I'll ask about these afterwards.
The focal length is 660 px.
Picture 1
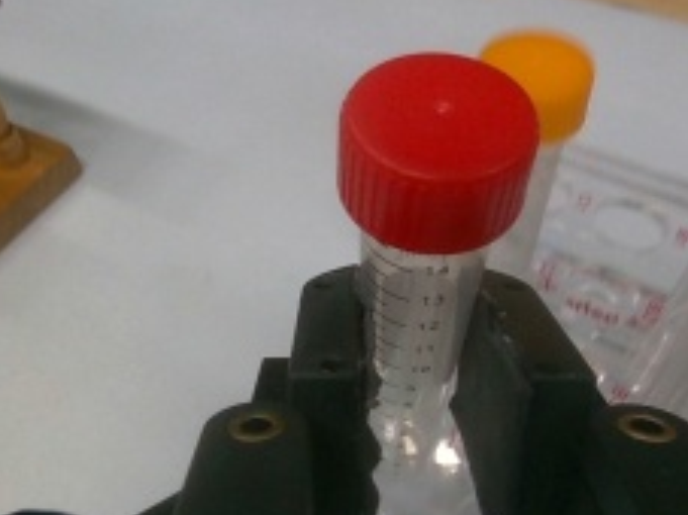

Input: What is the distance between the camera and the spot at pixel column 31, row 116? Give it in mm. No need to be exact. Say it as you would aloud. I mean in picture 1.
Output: Three hundred nine millimetres.
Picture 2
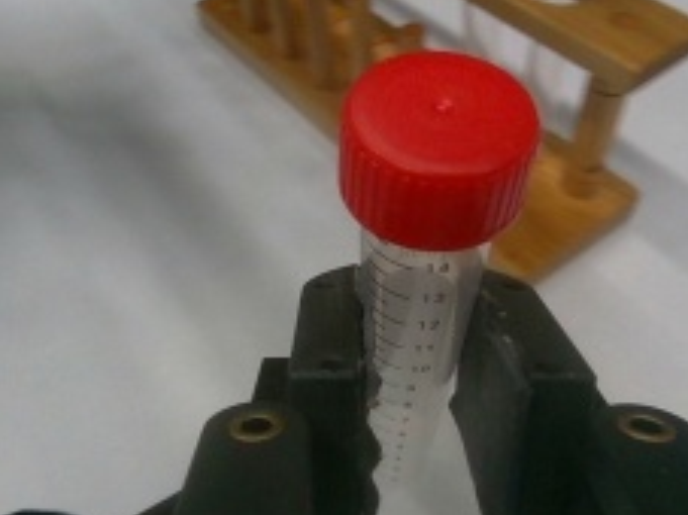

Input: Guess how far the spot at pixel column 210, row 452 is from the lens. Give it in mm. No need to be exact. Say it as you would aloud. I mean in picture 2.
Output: Sixty-six millimetres.
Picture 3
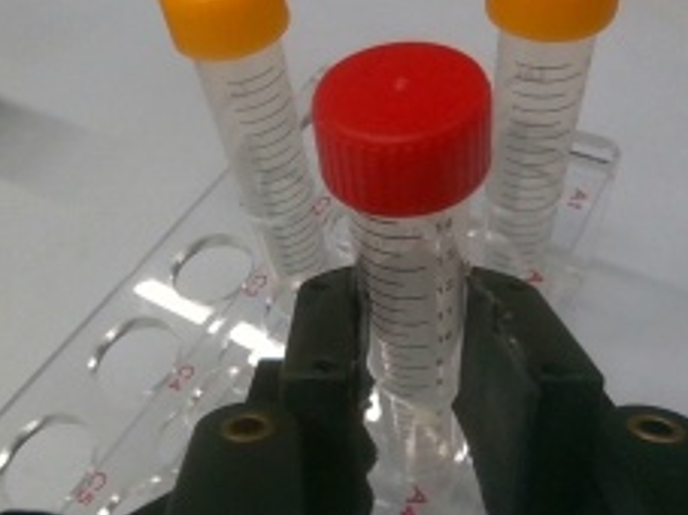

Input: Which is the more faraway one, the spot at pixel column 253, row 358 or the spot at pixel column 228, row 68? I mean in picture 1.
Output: The spot at pixel column 228, row 68.
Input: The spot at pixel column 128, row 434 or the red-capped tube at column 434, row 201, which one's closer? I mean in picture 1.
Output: The red-capped tube at column 434, row 201.
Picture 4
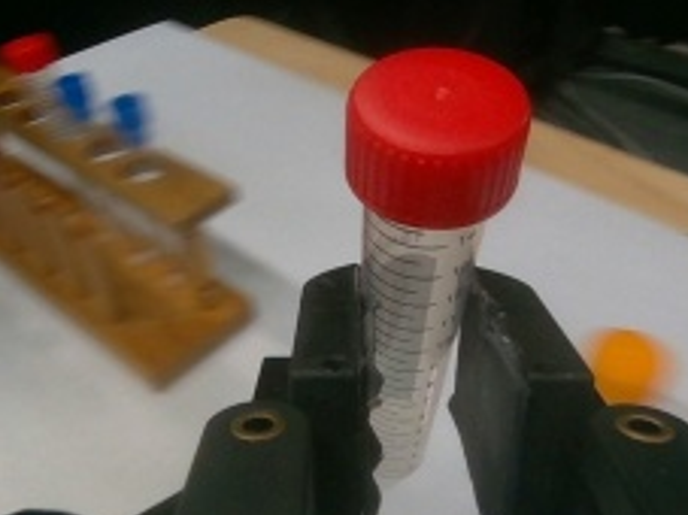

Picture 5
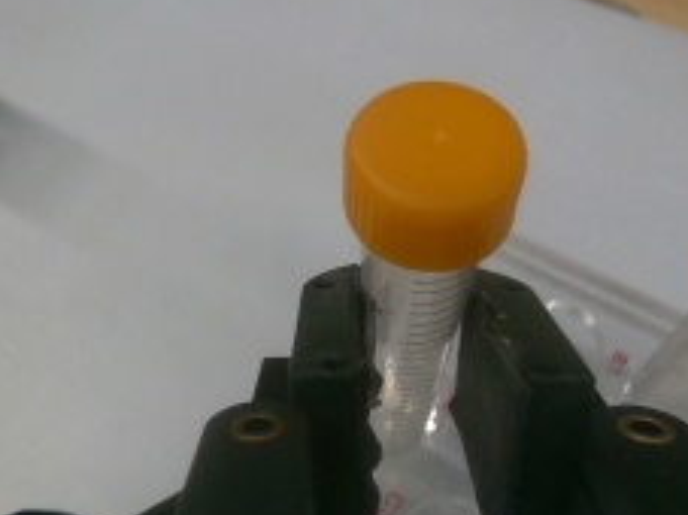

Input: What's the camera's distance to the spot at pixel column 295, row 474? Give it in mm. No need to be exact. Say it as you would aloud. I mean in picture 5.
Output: Sixty-three millimetres.
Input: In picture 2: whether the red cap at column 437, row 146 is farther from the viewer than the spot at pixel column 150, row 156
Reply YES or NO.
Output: NO.
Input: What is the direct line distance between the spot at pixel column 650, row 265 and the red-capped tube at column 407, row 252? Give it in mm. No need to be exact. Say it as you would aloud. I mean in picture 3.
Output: One hundred sixty-three millimetres.
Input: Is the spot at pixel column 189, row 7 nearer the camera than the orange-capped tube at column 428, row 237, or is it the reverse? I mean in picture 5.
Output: The orange-capped tube at column 428, row 237.
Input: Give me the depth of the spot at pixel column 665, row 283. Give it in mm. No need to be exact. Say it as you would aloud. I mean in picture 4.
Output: Three hundred seventy millimetres.
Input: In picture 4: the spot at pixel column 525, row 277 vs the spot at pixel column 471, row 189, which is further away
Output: The spot at pixel column 525, row 277.
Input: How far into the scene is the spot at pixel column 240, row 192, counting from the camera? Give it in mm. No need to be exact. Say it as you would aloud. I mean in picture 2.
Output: Two hundred eighty-nine millimetres.
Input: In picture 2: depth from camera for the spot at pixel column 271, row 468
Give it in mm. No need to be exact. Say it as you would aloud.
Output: Sixty-three millimetres.
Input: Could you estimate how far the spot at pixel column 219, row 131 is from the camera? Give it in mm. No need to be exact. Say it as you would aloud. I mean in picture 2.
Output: Three hundred fifteen millimetres.
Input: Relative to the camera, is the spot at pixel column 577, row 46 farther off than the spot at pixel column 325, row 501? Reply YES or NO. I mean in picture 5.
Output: YES.
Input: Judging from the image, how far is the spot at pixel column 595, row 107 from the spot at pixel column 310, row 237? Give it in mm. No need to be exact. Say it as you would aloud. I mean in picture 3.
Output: One hundred sixty-three millimetres.
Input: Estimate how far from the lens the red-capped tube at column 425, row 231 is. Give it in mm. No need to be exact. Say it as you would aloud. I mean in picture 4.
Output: Seventy millimetres.
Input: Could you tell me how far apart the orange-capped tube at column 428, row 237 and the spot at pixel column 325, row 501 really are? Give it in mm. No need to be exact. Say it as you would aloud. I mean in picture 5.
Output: Thirty-eight millimetres.
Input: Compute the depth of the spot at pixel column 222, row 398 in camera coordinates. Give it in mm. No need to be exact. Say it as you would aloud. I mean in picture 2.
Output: Two hundred twenty-five millimetres.
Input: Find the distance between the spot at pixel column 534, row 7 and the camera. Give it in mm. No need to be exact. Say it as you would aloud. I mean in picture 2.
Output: Two hundred fourteen millimetres.
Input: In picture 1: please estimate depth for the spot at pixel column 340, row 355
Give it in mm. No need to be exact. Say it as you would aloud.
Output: Seventy-seven millimetres.
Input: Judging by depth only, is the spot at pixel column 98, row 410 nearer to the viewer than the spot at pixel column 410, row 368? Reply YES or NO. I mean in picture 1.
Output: NO.
